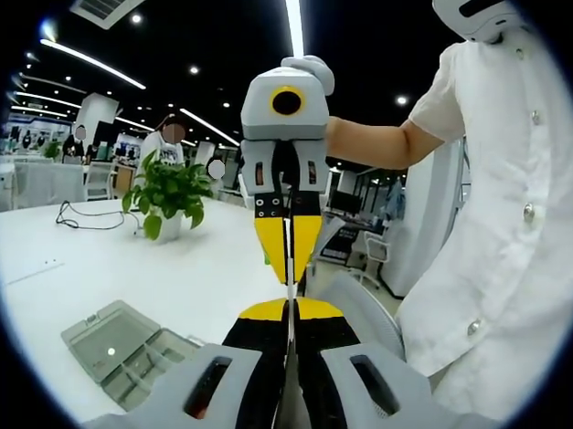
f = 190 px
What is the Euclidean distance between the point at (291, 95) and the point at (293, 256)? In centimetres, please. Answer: 12.0 centimetres.
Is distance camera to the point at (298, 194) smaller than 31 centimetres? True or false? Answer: True.
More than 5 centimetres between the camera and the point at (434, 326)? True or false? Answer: True.
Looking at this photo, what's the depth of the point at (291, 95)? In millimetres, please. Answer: 128 millimetres.
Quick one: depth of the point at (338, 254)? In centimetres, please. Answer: 292.7 centimetres.
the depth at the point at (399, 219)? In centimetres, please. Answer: 242.7 centimetres.
